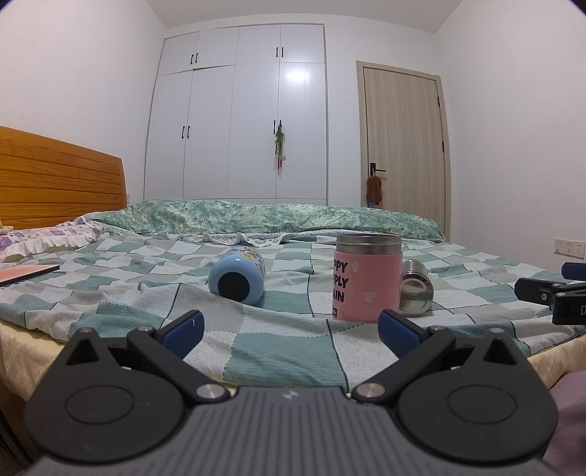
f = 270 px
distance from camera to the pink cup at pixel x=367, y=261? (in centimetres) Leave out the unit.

28.4

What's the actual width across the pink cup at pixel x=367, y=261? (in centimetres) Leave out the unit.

7.7

